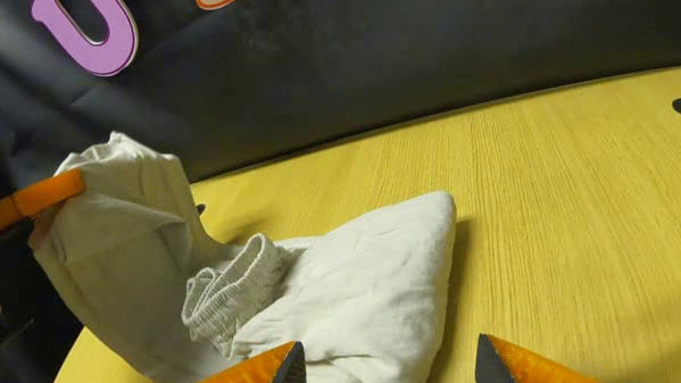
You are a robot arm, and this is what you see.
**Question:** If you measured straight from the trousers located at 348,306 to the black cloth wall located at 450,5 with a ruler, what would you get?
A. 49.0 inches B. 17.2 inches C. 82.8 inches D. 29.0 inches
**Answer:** B

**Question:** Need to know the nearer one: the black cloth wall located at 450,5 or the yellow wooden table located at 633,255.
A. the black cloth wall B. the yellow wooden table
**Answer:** B

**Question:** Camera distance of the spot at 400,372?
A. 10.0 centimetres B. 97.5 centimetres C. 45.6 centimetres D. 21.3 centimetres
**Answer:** D

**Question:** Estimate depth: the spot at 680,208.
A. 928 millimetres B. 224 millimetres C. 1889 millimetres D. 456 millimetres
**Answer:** B

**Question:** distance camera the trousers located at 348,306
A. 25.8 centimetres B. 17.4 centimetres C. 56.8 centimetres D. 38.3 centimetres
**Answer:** A

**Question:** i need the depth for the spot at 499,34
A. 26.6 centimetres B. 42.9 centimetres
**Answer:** B

